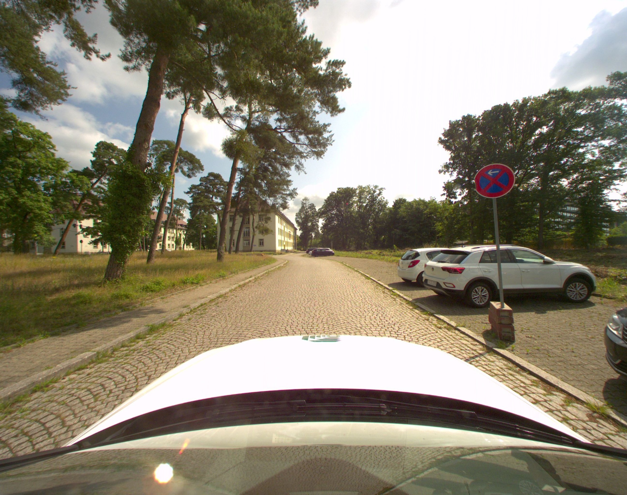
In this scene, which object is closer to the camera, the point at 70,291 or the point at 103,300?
the point at 103,300

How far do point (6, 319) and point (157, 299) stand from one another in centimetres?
275

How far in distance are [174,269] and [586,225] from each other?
51279 mm

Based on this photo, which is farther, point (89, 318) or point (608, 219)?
point (608, 219)

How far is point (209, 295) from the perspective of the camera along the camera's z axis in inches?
314

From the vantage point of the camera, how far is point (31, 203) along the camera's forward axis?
2891 centimetres

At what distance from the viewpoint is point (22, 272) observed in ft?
38.7

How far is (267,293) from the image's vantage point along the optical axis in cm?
828

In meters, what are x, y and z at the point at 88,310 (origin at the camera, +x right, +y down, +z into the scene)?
(-5.20, 1.44, 5.31)

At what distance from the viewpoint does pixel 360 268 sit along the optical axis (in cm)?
1744

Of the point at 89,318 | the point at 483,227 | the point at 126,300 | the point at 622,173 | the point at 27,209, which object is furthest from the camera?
the point at 483,227

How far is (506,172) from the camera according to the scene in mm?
4061

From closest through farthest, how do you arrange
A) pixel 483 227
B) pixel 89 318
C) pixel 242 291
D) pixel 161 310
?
1. pixel 89 318
2. pixel 161 310
3. pixel 242 291
4. pixel 483 227

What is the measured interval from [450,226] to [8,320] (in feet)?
204

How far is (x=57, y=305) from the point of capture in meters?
5.67

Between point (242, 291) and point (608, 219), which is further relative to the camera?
point (608, 219)

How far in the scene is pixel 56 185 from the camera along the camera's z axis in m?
32.9

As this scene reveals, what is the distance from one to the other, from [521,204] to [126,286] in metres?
55.7

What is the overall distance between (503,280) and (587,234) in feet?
142

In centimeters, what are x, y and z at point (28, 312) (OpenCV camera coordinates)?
(-556, 127, 452)

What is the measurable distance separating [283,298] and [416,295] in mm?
4317

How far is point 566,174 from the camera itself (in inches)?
1409

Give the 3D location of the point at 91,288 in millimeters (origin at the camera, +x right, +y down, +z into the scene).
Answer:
(-7114, 1324, 7360)
